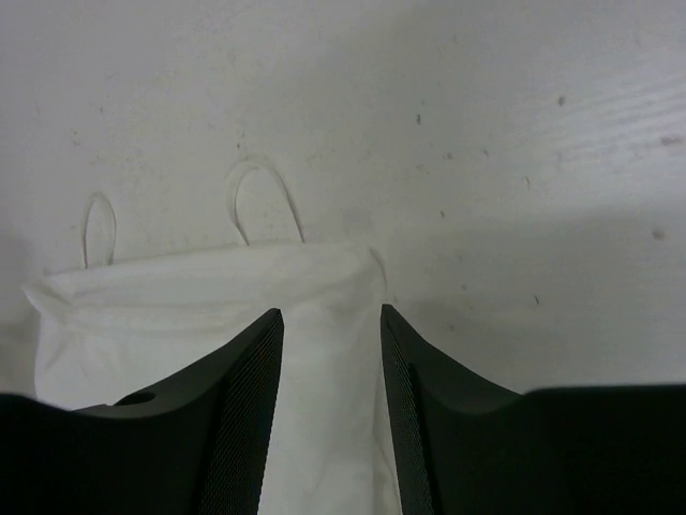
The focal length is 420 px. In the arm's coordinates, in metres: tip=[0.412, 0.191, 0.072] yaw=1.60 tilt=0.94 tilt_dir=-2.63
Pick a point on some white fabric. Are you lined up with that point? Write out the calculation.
White fabric: at (124, 324)
Spot straight below the gripper: (391, 297)
Gap right in the picture: about -0.213 m
Gap up in the picture: about -0.035 m
Picture right, in the arm's axes = (cos(yaw), sin(yaw)) = (cos(1.60), sin(1.60)) = (-0.029, 1.000)
Picture up, in the arm's axes = (-sin(yaw), cos(yaw)) = (-1.000, -0.029)
Move = gap right * picture right + gap up * picture up = -0.213 * (-0.029, 1.000) + (-0.035) * (-1.000, -0.029) = (0.041, -0.212) m
Target = tip + move = (0.412, 0.191) + (0.041, -0.212) = (0.453, -0.021) m
Distance to move = sqrt(0.041^2 + (-0.212)^2) = 0.216 m
Lined up (within 0.02 m)? 0.216 >= 0.02, so no
